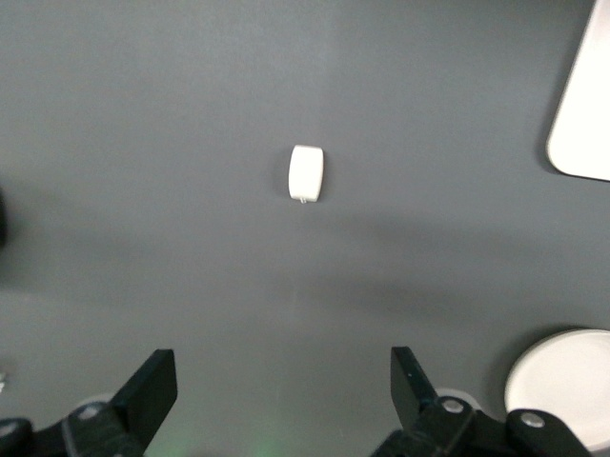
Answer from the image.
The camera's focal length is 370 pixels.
what depth is pixel (83, 69) at
=> 0.433 m
How much distance separates the camera from the bun seen at (307, 173)?
=> 0.426 m
From the camera, how far is pixel (530, 360)?
=> 0.503 m
Does the camera see pixel (411, 363) at a greater distance than pixel (111, 316)?
=> No
Tell me the distance from the viewpoint to pixel (134, 380).
=> 0.126 m
